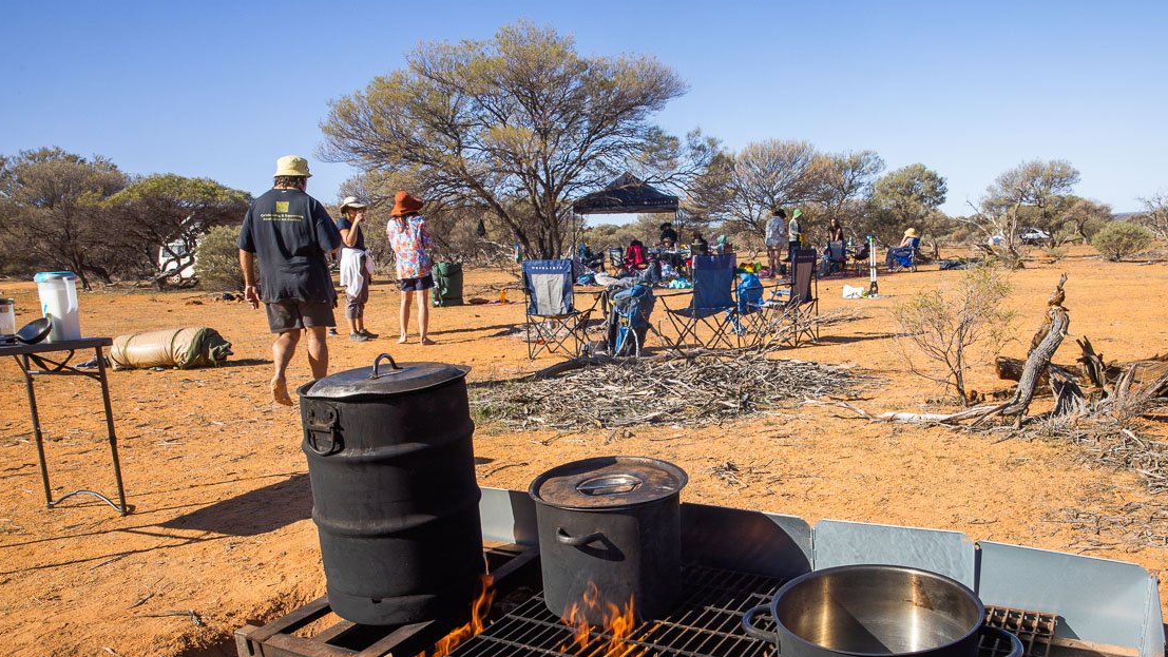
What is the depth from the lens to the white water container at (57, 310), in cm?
436.7
